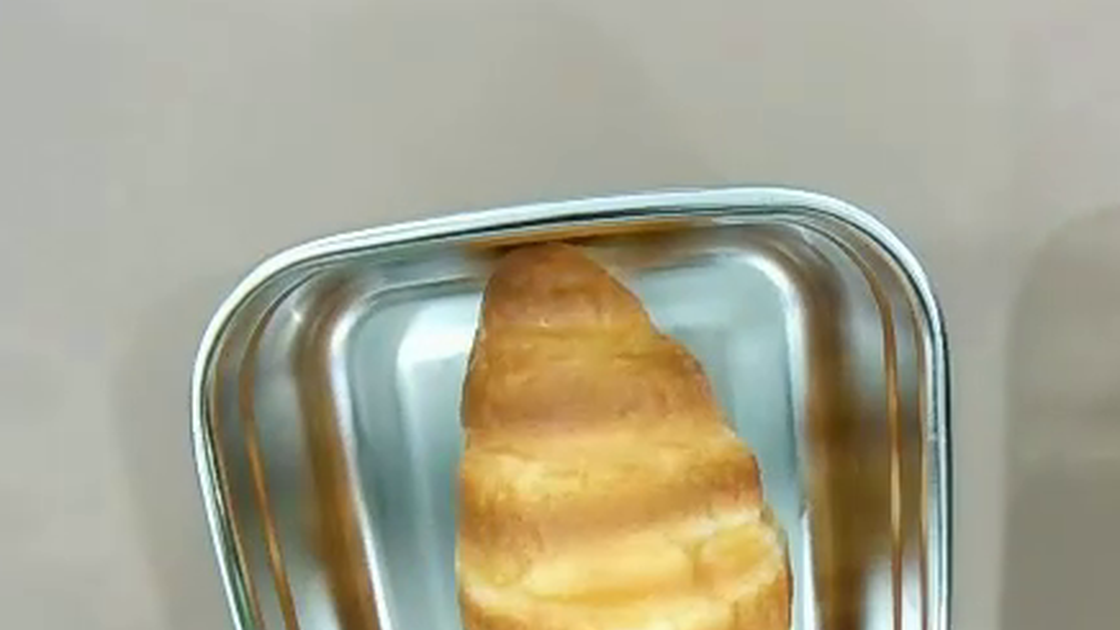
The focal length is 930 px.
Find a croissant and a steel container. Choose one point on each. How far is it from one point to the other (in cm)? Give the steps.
Croissant: pixel (622, 587), depth ≈ 16.6 cm
Steel container: pixel (918, 484), depth ≈ 16.7 cm
Gap in the image plane ≈ 5.7 cm
Depth gap = 16.7 - 16.6 = 0.1 cm
Total distance = sqrt(gap in the image plane^2 + depth gap^2) = sqrt(5.7^2 + 0.1^2) = 5.7 cm
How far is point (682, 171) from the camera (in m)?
0.194
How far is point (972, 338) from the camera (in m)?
0.212
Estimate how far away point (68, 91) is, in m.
0.171
